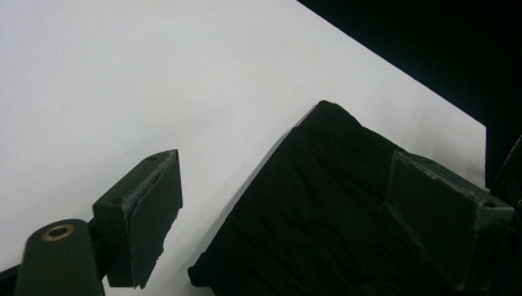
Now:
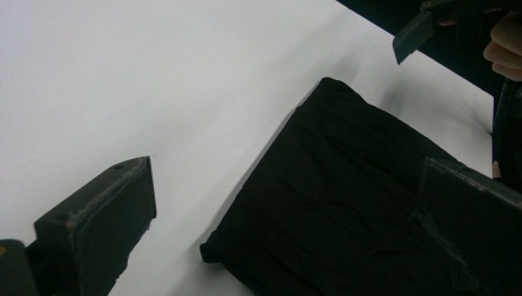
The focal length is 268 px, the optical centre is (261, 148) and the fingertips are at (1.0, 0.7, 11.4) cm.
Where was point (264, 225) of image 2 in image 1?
[253, 247]
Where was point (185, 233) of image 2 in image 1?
[174, 255]
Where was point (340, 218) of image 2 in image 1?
[328, 242]
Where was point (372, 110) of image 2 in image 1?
[364, 132]
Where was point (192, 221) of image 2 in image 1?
[181, 242]
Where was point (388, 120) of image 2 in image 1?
[380, 141]
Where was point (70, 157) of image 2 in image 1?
[64, 171]
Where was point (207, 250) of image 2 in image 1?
[195, 273]
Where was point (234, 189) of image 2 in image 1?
[224, 209]
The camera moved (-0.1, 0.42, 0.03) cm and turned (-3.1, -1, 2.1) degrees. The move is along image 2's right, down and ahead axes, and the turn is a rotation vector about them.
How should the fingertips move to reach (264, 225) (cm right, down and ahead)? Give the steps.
Match in image 1: (253, 247)
Lens distortion: small
Corrected for the turn = (253, 247) rotated by (3.1, 1, -2.1) degrees = (261, 231)
Shift in y = 231 - 225 = 6 px, too small to triangulate
Estimated depth ≈ 16.2 cm
Right of the camera = (x - centre x) · depth / focal length = (264 - 261) · 16.2 / 268 = 0.2 cm
Down from the camera = (y - centre y) · depth / focal length = (225 - 148) · 16.2 / 268 = 4.7 cm
Offset = (right, down, depth) - fingertips = (0.2, 4.7, 16.2) - (1.0, 0.7, 11.4) = (-0.8, 4.0, 4.8) cm
Would the fingertips close on that exact spot? no
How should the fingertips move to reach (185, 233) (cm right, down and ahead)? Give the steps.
Match in image 1: (174, 255)
Lens distortion: small
Corrected for the turn = (174, 255) rotated by (3.1, 1, -2.1) degrees = (184, 241)
Shift in y = 241 - 233 = 8 px, too small to triangulate
Estimated depth ≈ 15.3 cm
Right of the camera = (x - centre x) · depth / focal length = (185 - 261) · 15.3 / 268 = -4.3 cm
Down from the camera = (y - centre y) · depth / focal length = (233 - 148) · 15.3 / 268 = 4.9 cm
Offset = (right, down, depth) - fingertips = (-4.3, 4.9, 15.3) - (1.0, 0.7, 11.4) = (-5.3, 4.2, 3.9) cm
Would the fingertips close on that exact spot? no
